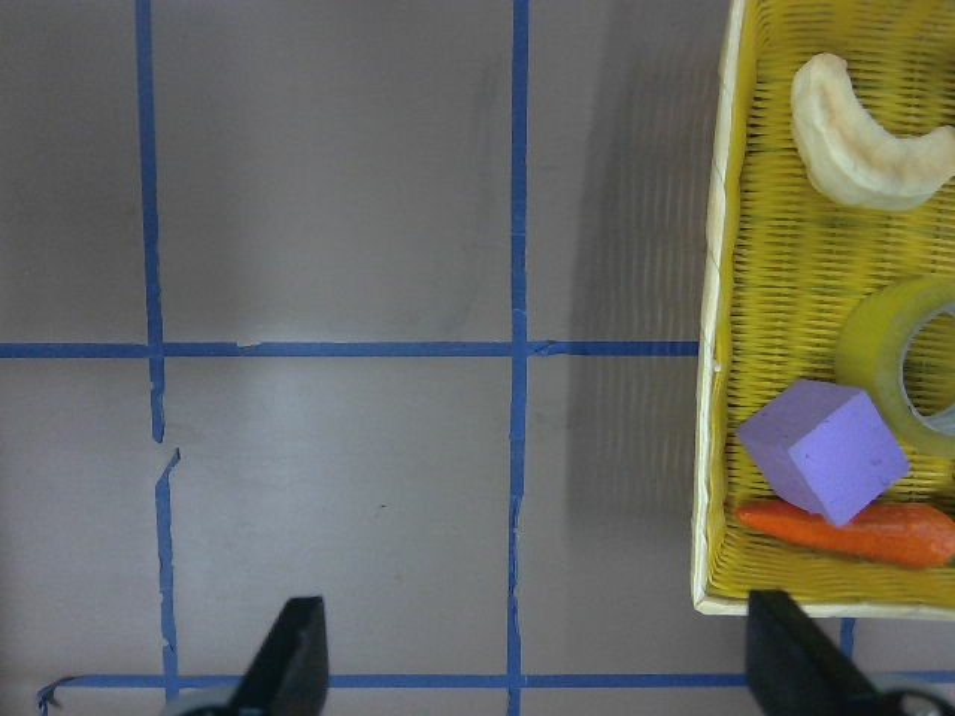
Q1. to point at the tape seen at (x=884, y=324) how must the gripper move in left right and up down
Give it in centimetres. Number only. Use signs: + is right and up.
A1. [+23.0, +5.2]

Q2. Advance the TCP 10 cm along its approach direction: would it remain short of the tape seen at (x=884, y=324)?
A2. Yes

